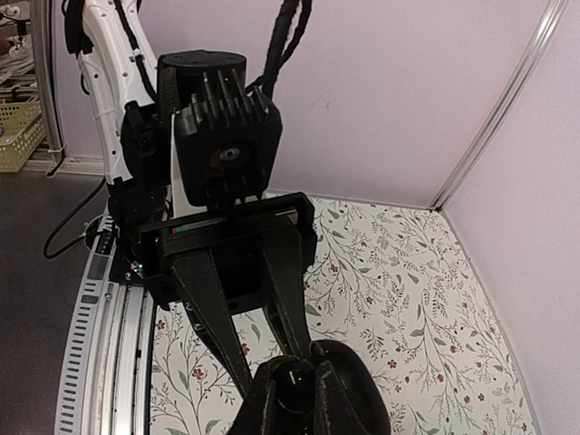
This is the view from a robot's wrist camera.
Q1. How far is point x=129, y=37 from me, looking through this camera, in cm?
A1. about 25.5 centimetres

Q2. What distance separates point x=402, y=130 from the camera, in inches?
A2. about 26.5 inches

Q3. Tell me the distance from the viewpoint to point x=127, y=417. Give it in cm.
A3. about 30.3 centimetres

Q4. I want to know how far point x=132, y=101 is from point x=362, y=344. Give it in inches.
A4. about 18.7 inches

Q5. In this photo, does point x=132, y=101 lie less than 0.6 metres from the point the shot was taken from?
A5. yes

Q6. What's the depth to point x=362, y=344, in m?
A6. about 0.475 metres

